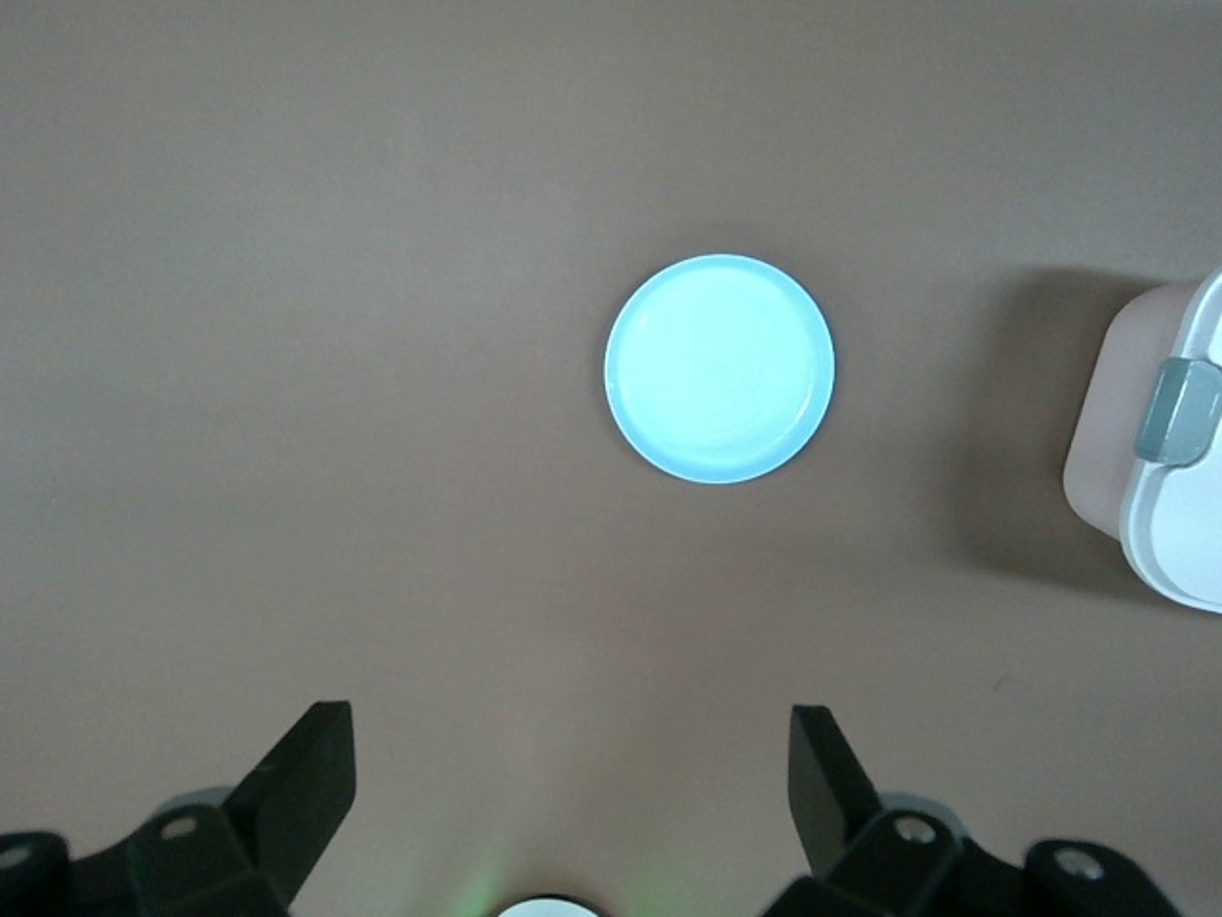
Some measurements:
- estimated width of the blue plate at pixel (718, 348) (centimeters): 18.4
- the blue plate at pixel (718, 348) depth estimate (centimeters): 60.8
